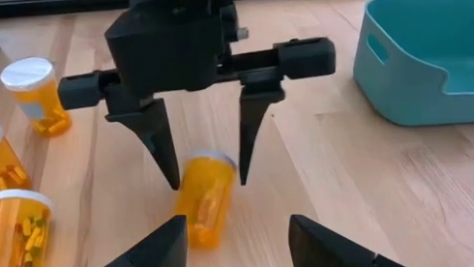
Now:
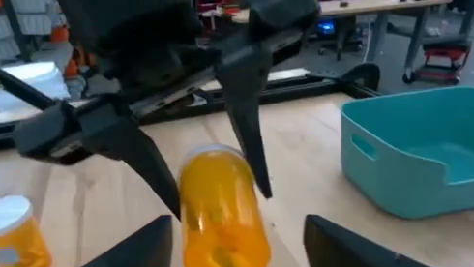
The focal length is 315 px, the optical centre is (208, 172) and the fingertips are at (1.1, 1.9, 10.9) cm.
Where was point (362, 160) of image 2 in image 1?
[373, 63]
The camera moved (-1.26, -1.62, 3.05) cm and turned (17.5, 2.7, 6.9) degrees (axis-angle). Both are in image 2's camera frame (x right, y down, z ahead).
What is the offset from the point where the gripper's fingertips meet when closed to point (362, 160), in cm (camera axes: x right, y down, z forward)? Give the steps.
Same point in image 1: (373, 63)
Lens distortion: small
Corrected for the turn = (373, 63) rotated by (-17.5, -2.7, -6.9) degrees = (338, 148)
Disparity in x = 338 - 362 = -24 px
Pixels from centre = 338 - 208 = 130 px
Depth = (focal length * move right - pixels from centre * move ahead) / disparity = (315 * (-1.26) - 130 * 3.05) / (-24) = (-396.9 - 396.5) / (-24) = -793.4 / (-24) = 33.1 cm
Right of the camera ≈ 16.3 cm
Down from the camera ≈ -1.3 cm
Offset = (right, down, depth) - fingertips = (16.3, -1.3, 33.1) - (1.1, 1.9, 10.9) = (15.2, -3.2, 22.2) cm
If I closed now, would that point be between the fingertips? no
